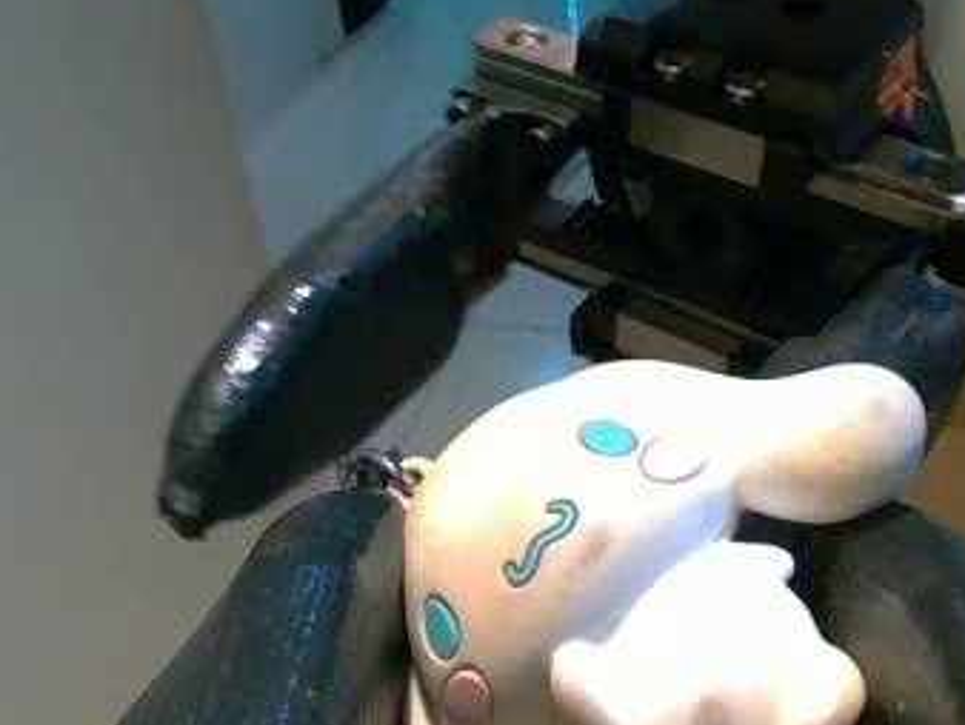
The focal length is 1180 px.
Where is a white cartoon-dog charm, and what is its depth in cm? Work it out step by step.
Pixel: (586, 606)
Opposite edges: (415, 660), (849, 660)
Size in the image = 849 - 415 = 434 px
Physical size: about 3.1 cm
Distance from the camera = focal length * physical size / size in the image = 1180 * 3.1 / 434 = 8.4 cm
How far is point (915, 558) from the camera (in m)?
0.08
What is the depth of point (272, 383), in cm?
13.7
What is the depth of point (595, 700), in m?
0.08
